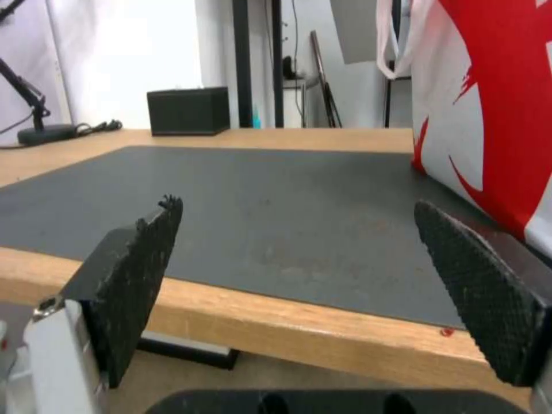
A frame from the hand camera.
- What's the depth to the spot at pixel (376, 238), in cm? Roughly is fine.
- 29 cm from the camera.
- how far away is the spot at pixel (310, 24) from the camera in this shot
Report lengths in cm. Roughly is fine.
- Approximately 277 cm.
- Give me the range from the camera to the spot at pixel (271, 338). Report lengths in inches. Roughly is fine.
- Roughly 9 in.
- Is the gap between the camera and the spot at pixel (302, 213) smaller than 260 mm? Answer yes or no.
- no
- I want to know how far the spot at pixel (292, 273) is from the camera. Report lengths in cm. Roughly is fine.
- It's 26 cm away.
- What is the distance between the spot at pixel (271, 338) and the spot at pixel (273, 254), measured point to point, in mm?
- The distance is about 73 mm.
